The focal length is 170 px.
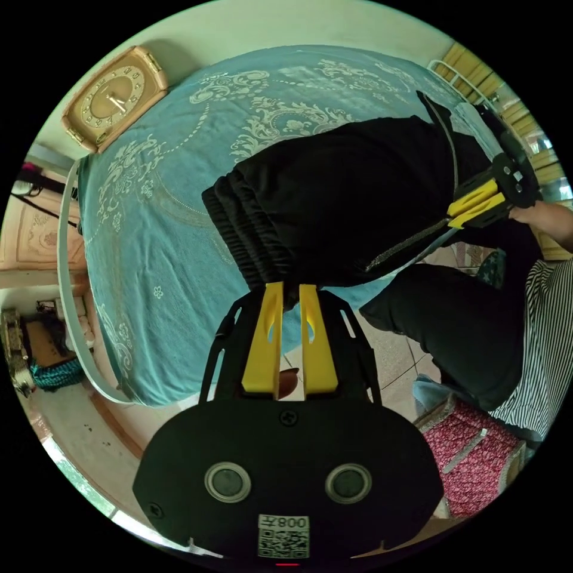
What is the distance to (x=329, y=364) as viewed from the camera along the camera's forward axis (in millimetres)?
70

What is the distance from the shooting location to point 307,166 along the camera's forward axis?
0.201 meters

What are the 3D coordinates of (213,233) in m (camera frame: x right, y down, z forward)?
(-0.130, -0.101, 0.259)

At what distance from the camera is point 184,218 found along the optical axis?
25.7 cm

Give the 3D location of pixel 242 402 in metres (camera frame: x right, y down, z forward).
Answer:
(-0.017, 0.039, 0.051)

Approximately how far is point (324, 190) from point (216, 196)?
0.151 m

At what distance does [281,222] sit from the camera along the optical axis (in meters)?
0.206

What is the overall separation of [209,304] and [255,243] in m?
0.135

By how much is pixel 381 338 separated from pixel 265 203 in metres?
0.942

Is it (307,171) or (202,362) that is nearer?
(307,171)

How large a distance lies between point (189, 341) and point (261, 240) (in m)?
0.222

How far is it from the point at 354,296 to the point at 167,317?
0.342 metres

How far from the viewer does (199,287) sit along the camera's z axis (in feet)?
0.864

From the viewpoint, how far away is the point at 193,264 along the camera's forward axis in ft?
0.858

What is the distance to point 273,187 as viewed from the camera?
196 millimetres

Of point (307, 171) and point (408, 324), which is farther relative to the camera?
point (408, 324)

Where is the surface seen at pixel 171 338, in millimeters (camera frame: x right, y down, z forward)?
(-229, 89, 268)

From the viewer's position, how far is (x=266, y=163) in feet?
0.631

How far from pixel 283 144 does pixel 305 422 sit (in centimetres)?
32.3

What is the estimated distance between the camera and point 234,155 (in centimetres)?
25.1
